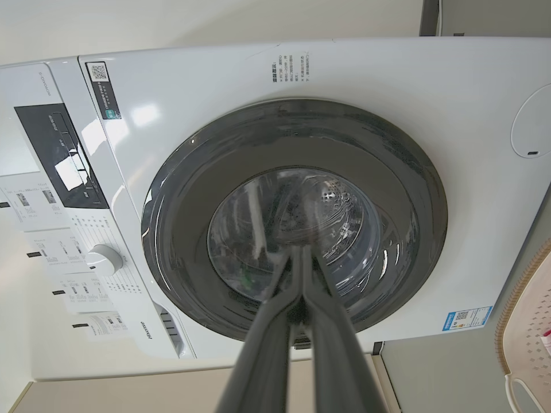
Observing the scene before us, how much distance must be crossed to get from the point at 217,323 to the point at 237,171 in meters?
0.323

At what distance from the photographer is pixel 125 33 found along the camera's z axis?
88.3 centimetres

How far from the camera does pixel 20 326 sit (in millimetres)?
1313

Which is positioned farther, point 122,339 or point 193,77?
point 122,339

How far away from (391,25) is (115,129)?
861 millimetres

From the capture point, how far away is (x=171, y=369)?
149.7cm

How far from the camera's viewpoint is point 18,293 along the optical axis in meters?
1.217

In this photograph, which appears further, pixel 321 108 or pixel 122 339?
pixel 122 339

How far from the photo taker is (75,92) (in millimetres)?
414

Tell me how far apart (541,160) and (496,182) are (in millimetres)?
80

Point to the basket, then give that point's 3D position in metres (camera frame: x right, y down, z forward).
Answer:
(541, 321), at (0.447, 0.192, 0.411)

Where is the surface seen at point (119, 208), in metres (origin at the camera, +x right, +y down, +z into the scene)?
(-0.260, 0.004, 0.492)

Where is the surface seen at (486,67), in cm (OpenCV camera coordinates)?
(29.4, -19.5, 37.7)

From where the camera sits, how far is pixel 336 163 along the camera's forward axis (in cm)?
41.1

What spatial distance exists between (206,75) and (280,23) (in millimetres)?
631

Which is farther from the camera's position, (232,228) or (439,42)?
(232,228)

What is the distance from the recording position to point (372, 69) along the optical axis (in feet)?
1.244

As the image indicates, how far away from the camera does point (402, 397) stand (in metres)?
1.317
